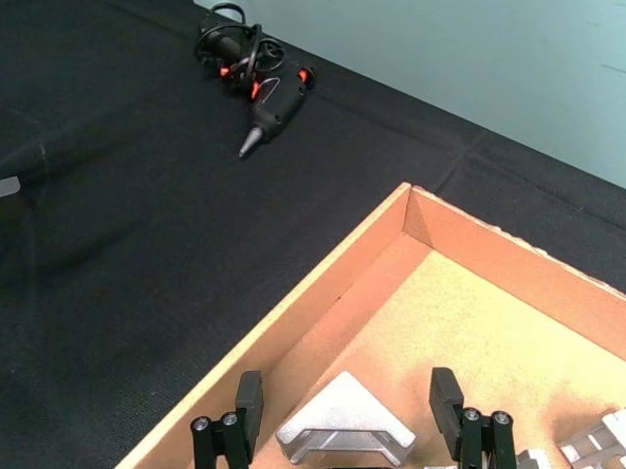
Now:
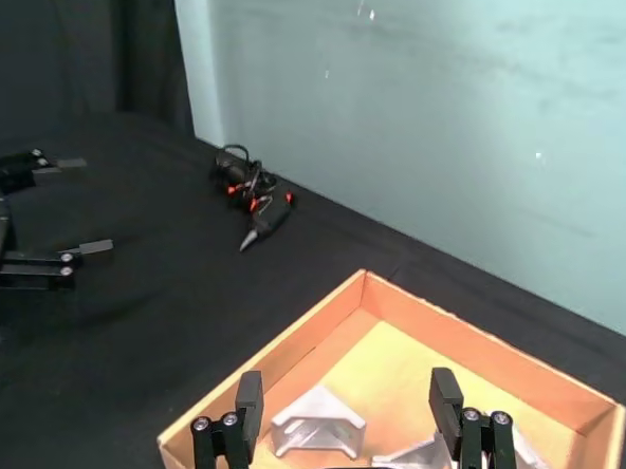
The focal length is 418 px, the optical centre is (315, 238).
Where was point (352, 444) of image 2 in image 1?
[395, 450]
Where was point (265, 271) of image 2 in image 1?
[274, 185]
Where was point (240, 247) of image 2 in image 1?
[239, 153]
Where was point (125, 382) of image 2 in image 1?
[95, 355]
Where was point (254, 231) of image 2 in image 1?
[257, 129]
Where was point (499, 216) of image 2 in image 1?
[582, 80]
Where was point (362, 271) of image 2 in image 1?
[405, 187]
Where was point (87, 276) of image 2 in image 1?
[43, 205]
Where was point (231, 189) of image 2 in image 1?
[224, 70]
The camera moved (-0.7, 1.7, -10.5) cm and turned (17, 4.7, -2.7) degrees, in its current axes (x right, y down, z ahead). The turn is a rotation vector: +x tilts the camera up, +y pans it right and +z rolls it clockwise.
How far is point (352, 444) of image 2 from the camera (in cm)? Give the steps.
Match in image 1: (395, 450)
Lens distortion: small
Corrected for the turn = (395, 450) rotated by (-17, -4.7, 2.7) degrees = (359, 639)
Parallax in y = 639 - 444 = 195 px
Pixels from centre = 639 - 238 = 401 px
Depth = (focal length · move down - pixels from centre · move ahead) / parallax = (418 · 1.7 - 401 · (-10.5)) / 195 = (710.6 - (-4210.5)) / 195 = 4921.1 / 195 = 25.2 cm
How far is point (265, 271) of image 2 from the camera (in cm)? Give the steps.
Match in image 1: (274, 185)
Lens distortion: small
Corrected for the turn = (274, 185) rotated by (-17, -4.7, 2.7) degrees = (238, 307)
Parallax in y = 307 - 271 = 36 px
Pixels from centre = 307 - 238 = 69 px
Depth = (focal length · move down - pixels from centre · move ahead) / parallax = (418 · 1.7 - 69 · (-10.5)) / 36 = (710.6 - (-724.5)) / 36 = 1435.1 / 36 = 39.9 cm
